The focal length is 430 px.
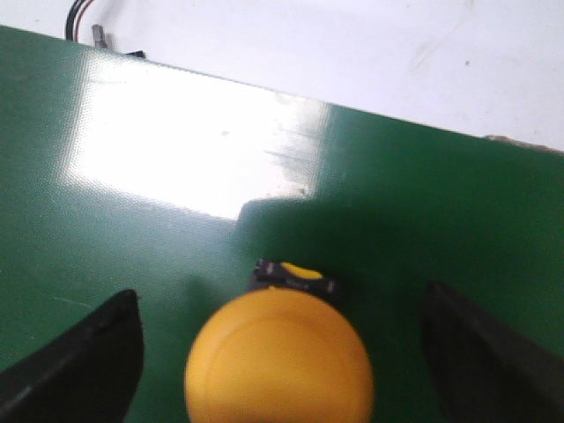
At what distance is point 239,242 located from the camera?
165 millimetres

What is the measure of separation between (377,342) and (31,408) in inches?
4.81

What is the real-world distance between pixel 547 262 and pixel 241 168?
0.390 ft

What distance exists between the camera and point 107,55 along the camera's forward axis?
0.169 m

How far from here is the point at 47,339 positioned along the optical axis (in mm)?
164

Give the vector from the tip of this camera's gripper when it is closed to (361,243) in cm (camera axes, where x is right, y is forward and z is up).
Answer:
(2.8, 4.7, 1.6)

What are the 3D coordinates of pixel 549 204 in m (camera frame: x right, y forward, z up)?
(0.101, 0.163, -0.001)

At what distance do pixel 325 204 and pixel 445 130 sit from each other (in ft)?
0.174

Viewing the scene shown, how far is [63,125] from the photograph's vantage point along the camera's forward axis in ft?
0.554

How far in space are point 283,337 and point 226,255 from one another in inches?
2.71

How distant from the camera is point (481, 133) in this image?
0.236 m

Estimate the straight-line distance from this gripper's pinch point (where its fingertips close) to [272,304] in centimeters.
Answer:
1.2

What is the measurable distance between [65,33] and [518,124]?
24.9 centimetres

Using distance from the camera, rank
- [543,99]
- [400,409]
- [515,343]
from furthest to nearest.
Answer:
[543,99]
[400,409]
[515,343]

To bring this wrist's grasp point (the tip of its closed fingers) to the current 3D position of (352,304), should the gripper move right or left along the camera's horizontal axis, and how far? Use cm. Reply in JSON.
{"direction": "right", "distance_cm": 2.5}

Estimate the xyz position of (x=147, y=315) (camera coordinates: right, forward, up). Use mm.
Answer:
(-49, 164, -43)

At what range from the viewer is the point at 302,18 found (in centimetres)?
24.5

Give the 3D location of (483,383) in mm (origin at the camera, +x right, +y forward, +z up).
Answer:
(41, 87, -36)

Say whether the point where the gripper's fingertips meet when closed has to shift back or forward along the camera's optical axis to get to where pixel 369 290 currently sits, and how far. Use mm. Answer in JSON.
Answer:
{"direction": "forward", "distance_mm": 46}

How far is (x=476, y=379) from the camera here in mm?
89

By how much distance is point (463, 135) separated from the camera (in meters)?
0.165

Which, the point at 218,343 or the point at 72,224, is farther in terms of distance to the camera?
the point at 72,224

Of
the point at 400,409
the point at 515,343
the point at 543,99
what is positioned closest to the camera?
the point at 515,343

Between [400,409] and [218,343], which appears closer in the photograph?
[218,343]

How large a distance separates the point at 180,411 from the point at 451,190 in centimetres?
13.0

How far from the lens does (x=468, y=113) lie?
237 millimetres

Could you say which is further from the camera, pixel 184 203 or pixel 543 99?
pixel 543 99
